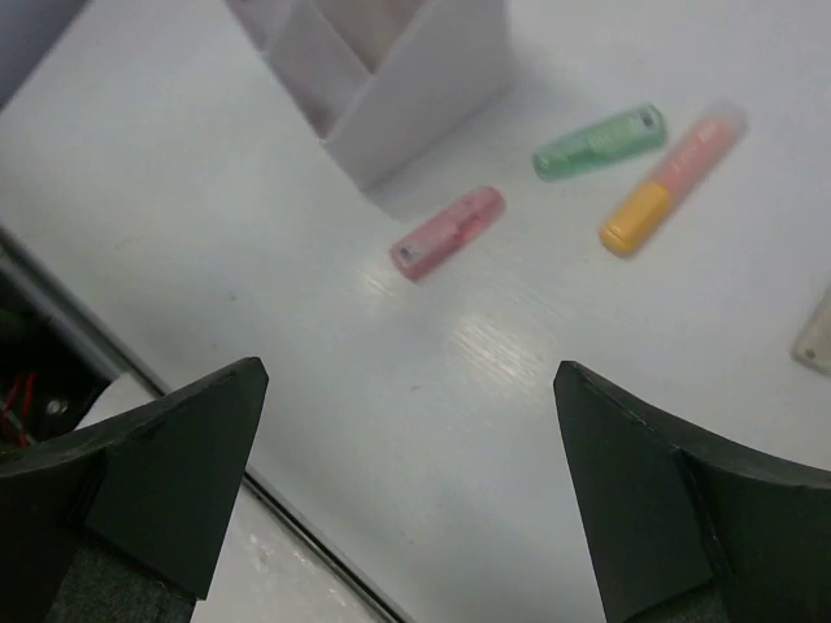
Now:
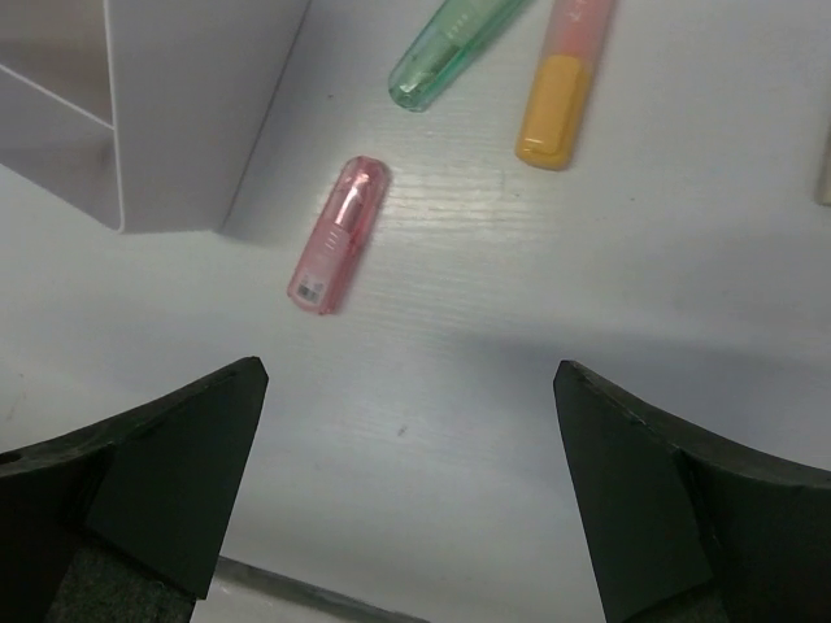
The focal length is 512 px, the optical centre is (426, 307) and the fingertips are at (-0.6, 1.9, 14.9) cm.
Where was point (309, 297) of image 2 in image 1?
[405, 257]
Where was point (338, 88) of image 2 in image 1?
[498, 142]
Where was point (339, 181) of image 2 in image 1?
[469, 195]
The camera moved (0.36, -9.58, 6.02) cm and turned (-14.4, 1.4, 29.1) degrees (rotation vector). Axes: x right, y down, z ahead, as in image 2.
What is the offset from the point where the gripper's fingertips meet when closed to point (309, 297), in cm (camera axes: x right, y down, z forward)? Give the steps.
Match in image 1: (405, 257)
Lens distortion: small
Without the rotation = (405, 257) rotated by (14.4, -1.4, -29.1) degrees = (335, 148)
Shift in y = 148 - 297 = -149 px
Pixels from centre = 148 - 307 = -159 px
Depth = (focal length * move down - pixels from centre * move ahead) / shift = (512 * (-9.58) - (-159) * 6.02) / (-149) = (-4904.96 - (-957.18)) / (-149) = -3947.78 / (-149) = 26.5 cm
Right of the camera = (x - centre x) * depth / focal length = (309 - 426) * 26.5 / 512 = -6.1 cm
Down from the camera = (y - centre y) * depth / focal length = (297 - 307) * 26.5 / 512 = -0.5 cm
From the fingertips = (right, down, depth) - fingertips = (-6.1, -0.5, 26.5) - (-0.6, 1.9, 14.9) = (-5.5, -2.4, 11.6) cm
Between the fingers? no
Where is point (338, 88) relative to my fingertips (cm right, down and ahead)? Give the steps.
Match in image 1: (498, 142)
Lens distortion: small
Without the rotation = (498, 142) rotated by (14.4, -1.4, -29.1) degrees = (359, -24)
Shift in y = -24 - 88 = -112 px
Pixels from centre = -24 - 307 = -331 px
Depth = (focal length * move down - pixels from centre * move ahead) / shift = (512 * (-9.58) - (-331) * 6.02) / (-112) = (-4904.96 - (-1992.62)) / (-112) = -2912.34 / (-112) = 26.0 cm
Right of the camera = (x - centre x) * depth / focal length = (338 - 426) * 26.0 / 512 = -4.5 cm
Down from the camera = (y - centre y) * depth / focal length = (88 - 307) * 26.0 / 512 = -11.1 cm
From the fingertips = (right, down, depth) - fingertips = (-4.5, -11.1, 26.0) - (-0.6, 1.9, 14.9) = (-3.9, -13.0, 11.1) cm
Between the fingers? no
